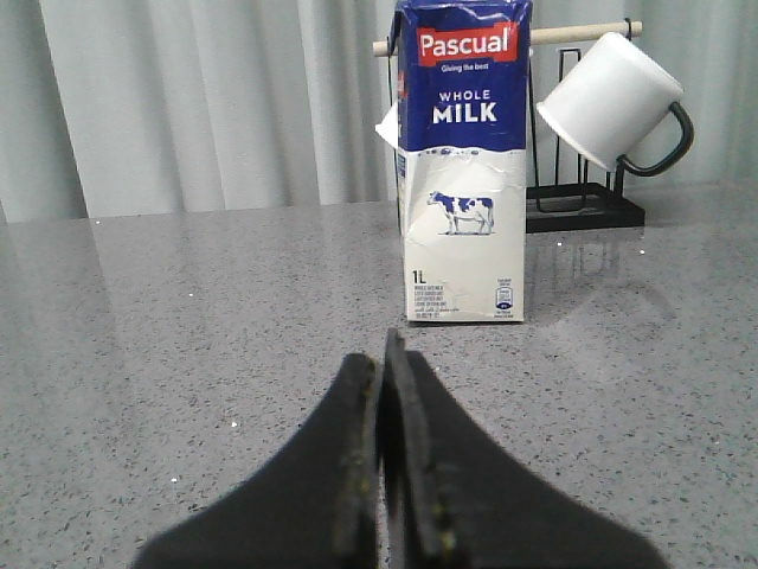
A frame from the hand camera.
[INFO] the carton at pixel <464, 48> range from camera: 0.316 m
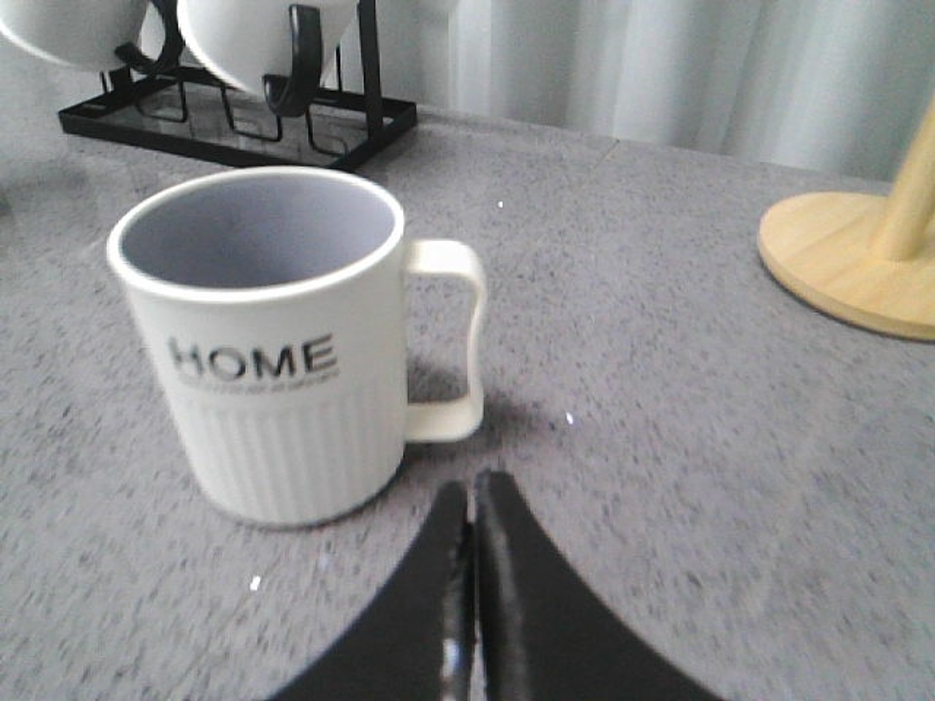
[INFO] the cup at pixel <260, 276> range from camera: 0.251 m
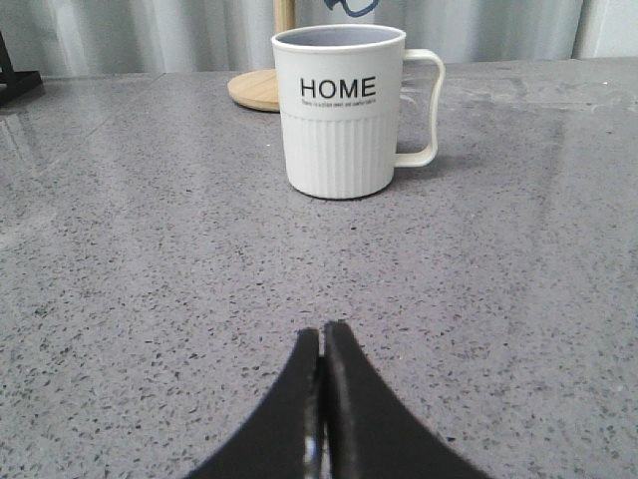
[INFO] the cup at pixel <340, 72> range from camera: 0.283 m
